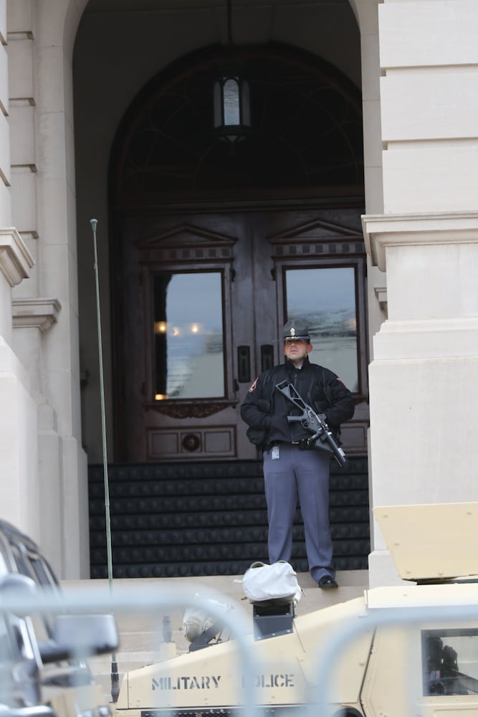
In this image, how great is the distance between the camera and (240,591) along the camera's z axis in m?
21.5

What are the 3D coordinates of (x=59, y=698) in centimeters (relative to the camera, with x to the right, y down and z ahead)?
(-59, 111, 848)

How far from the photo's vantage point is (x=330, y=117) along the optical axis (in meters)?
32.7

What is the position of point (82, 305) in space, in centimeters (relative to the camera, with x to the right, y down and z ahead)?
(-199, -68, 3319)

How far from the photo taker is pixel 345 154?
32687 mm

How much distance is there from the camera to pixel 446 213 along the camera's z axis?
1936 cm

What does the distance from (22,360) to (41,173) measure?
2.05 meters

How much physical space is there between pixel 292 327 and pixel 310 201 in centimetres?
1077

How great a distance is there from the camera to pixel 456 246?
1962cm

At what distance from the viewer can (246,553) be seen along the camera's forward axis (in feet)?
83.1

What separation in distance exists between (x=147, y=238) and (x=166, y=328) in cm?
117

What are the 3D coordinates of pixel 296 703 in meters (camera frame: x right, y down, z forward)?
(0.31, 1.87, 14.06)

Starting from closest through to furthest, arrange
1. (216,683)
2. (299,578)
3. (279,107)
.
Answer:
(216,683)
(299,578)
(279,107)

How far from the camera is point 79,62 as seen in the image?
33.5m

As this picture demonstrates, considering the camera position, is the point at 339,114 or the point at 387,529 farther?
the point at 339,114

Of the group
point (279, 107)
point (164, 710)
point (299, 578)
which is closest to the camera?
point (164, 710)

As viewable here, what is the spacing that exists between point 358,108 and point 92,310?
427 cm

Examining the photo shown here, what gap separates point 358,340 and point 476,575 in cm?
1758

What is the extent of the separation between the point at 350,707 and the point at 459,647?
2.56 feet

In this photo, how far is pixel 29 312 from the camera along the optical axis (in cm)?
2400

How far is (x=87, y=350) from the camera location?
109 feet

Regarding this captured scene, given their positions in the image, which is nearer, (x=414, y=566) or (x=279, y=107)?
(x=414, y=566)
